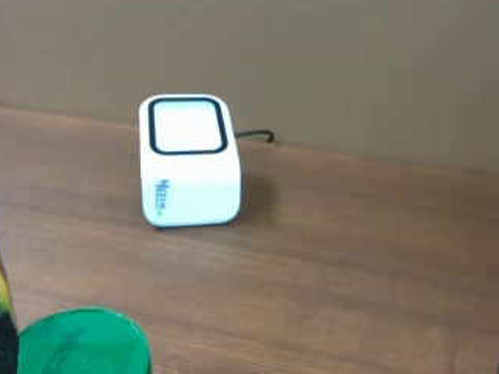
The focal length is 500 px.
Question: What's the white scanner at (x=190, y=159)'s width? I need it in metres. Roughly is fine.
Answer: 0.09 m

